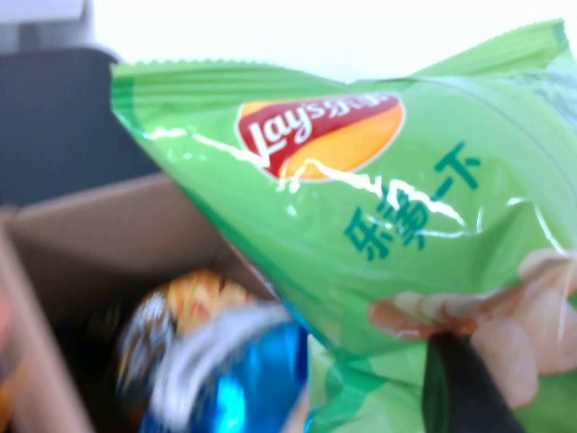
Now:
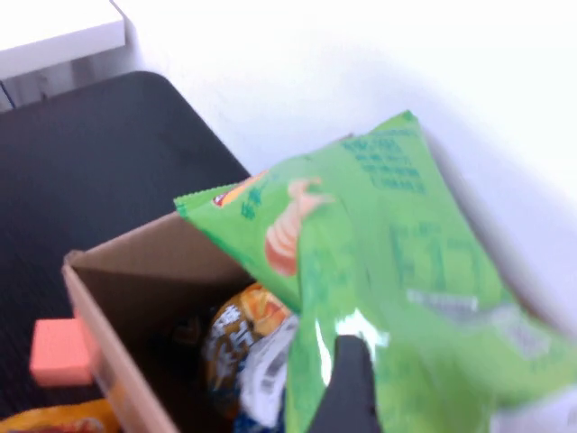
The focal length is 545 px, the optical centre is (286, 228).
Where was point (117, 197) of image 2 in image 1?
[49, 168]
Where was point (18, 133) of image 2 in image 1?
out of view
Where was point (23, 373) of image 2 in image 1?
out of view
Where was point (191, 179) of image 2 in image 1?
[131, 165]
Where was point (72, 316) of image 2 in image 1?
out of view
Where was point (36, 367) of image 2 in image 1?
out of view
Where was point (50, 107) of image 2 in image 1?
out of view
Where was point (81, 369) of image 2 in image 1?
out of view
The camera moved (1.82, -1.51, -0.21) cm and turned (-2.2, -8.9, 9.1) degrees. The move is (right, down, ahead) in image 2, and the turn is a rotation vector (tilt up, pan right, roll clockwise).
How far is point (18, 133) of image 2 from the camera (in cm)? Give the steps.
In image 1: out of view, so can't triangulate
Depth by eye ≈ 52.2 cm
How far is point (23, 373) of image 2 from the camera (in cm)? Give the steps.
In image 1: out of view, so can't triangulate
Depth by eye ≈ 39.4 cm
